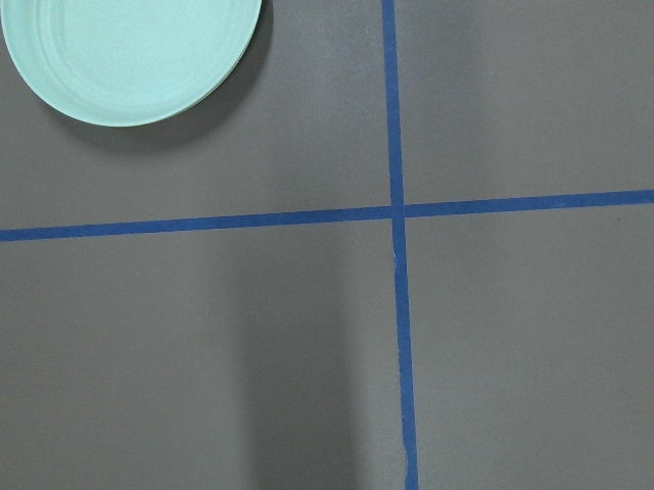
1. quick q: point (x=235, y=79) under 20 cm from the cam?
no
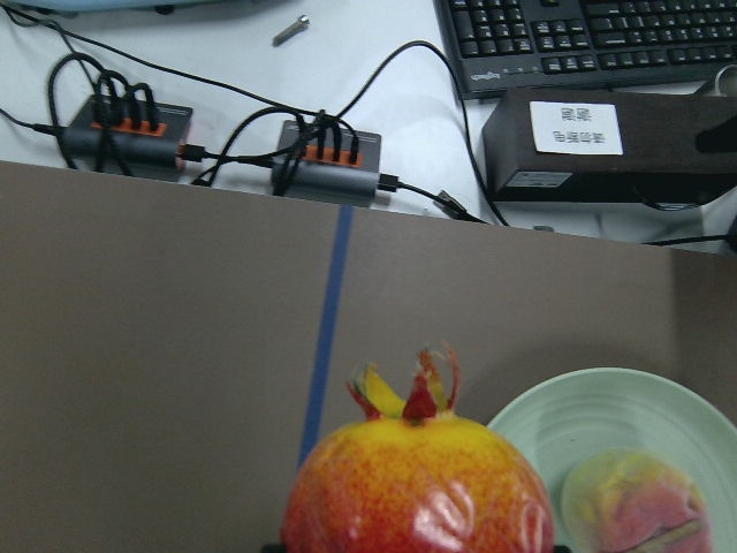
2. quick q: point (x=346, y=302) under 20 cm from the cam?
no
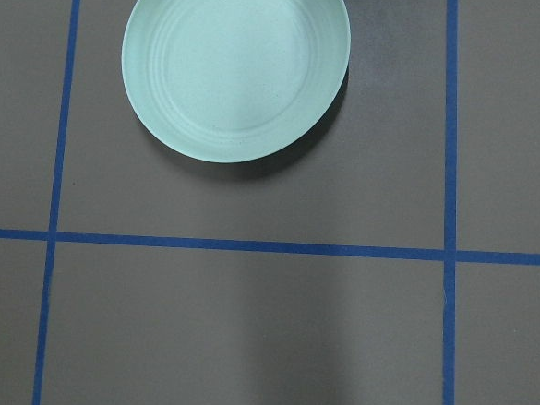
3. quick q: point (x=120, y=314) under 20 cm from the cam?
no
